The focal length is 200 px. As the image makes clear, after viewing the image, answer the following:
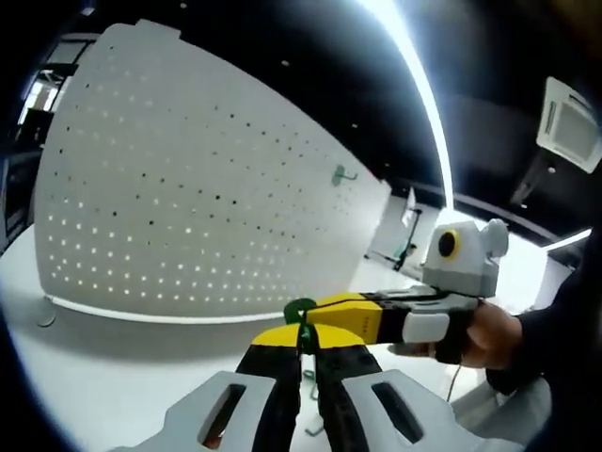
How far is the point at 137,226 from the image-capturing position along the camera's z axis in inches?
6.91

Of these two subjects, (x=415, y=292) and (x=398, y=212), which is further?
(x=398, y=212)

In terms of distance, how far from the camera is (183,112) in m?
0.169

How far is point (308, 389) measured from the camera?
0.721 ft

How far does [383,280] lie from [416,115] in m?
2.496

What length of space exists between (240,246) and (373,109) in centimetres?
308.1

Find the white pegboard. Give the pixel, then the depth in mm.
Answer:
[188, 188], 209 mm

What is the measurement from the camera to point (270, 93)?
0.229 meters

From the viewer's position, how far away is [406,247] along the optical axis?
213.7cm

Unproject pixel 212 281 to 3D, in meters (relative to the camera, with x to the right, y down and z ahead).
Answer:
(-0.139, 0.075, 0.270)

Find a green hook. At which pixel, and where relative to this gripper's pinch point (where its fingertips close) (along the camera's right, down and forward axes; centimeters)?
(298, 311), offset (-0.2, 0.2, 0.0)

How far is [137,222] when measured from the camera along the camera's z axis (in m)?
0.174

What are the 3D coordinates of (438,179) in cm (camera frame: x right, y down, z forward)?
(305.9, -116.8, 372.9)

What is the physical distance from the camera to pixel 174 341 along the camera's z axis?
8.05 inches

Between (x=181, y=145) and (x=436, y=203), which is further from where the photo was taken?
(x=436, y=203)

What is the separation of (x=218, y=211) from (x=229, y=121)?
118mm

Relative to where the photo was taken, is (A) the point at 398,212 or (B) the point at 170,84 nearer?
(B) the point at 170,84

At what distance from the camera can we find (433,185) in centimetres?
408.7

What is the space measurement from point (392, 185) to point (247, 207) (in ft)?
17.130
